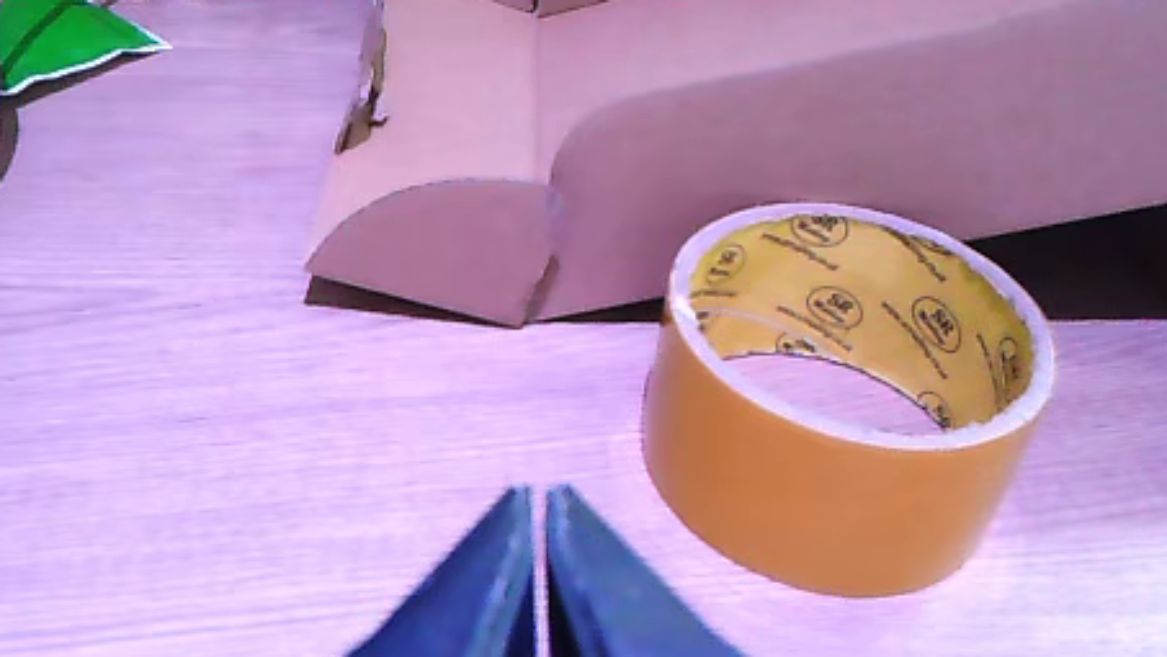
A gripper closing on the tape at [828, 506] needs an opening of about 8 cm.
The image puts the cardboard box at [611, 21] at a depth of 46 cm.
Seen from the camera, the tape at [828, 506] lies at a depth of 24 cm.
